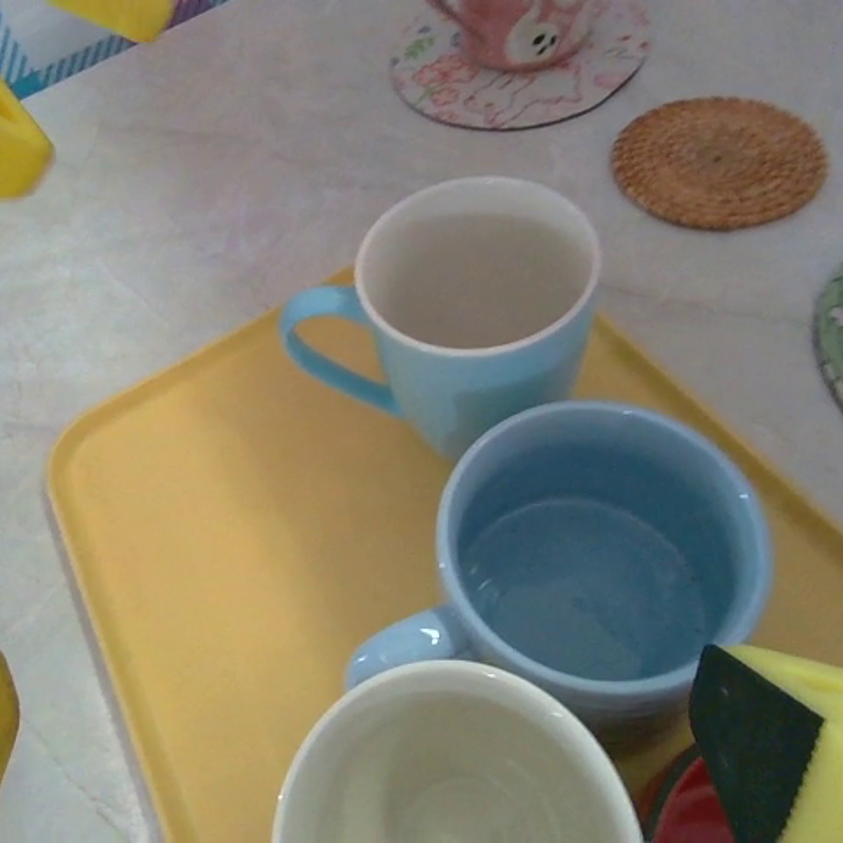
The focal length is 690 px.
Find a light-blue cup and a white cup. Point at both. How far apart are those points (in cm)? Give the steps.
Light-blue cup: pixel (603, 536), depth ≈ 27.5 cm
White cup: pixel (439, 750), depth ≈ 21.5 cm
Difference across the image ≈ 9.3 cm
Depth difference = 27.5 - 21.5 = 6.0 cm
Straight-line distance = sqrt(difference across the image^2 + depth difference^2) = sqrt(9.3^2 + 6.0^2) = 11.1 cm
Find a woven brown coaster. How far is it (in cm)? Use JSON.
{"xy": [715, 162], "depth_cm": 37.7}
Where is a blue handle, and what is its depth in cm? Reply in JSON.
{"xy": [325, 299], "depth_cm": 25.2}
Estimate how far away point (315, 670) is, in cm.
27.5
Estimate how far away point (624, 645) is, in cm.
25.2
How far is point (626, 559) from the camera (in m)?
0.269
